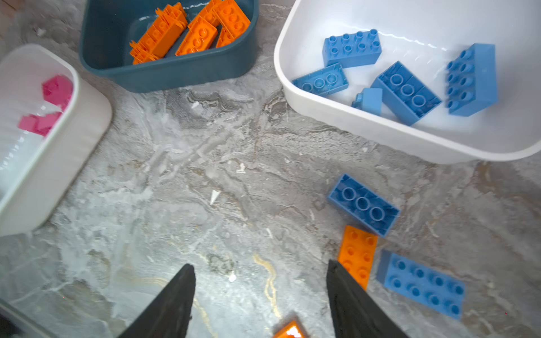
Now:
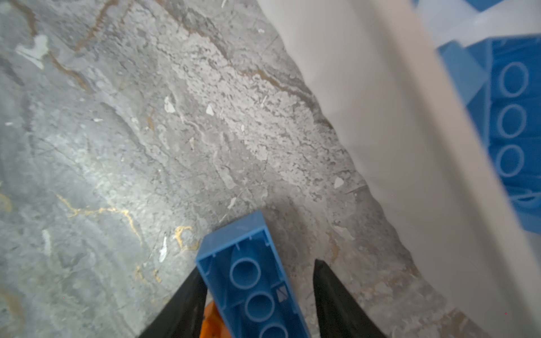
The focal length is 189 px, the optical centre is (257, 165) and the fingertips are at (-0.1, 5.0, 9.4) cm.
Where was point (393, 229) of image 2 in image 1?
[404, 153]
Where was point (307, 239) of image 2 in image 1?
[367, 179]
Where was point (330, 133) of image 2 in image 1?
[348, 134]
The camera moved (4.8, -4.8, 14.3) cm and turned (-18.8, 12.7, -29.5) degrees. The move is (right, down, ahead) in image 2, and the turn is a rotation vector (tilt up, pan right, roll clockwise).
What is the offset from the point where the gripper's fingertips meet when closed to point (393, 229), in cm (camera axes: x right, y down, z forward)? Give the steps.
Match in image 1: (404, 153)
Lens distortion: small, but non-square pixels can throw off triangulation
Estimated depth ≈ 11.0 cm
Right of the camera ≈ 7.9 cm
Down from the camera ≈ 3.5 cm
From the fingertips = (right, down, depth) − fingertips = (7.9, 3.5, 11.0) − (-0.1, 5.0, 9.4) = (8.0, -1.5, 1.6) cm
Would closing now pinch that exact spot? no
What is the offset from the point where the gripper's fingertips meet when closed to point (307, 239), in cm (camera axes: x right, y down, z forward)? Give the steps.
Match in image 1: (367, 179)
Lens distortion: small
With the camera's turn undone = (367, 179) rotated by (18.8, -12.7, 29.5) degrees = (313, 158)
Shift in y = 158 − 239 = -81 px
Pixels from centre = 158 − 165 = -7 px
Depth = (focal length × move down − pixels from centre × move ahead) ÷ shift = (189 × (-4.8) − (-7) × 14.3) ÷ (-81) = (-907.2 − (-100.1)) ÷ (-81) = -807.1 ÷ (-81) = 10.0 cm
Right of the camera ≈ 2.7 cm
Down from the camera ≈ 3.7 cm
From the fingertips = (right, down, depth) − fingertips = (2.7, 3.7, 10.0) − (-0.1, 5.0, 9.4) = (2.8, -1.3, 0.6) cm
Would closing now pinch that exact spot? maybe
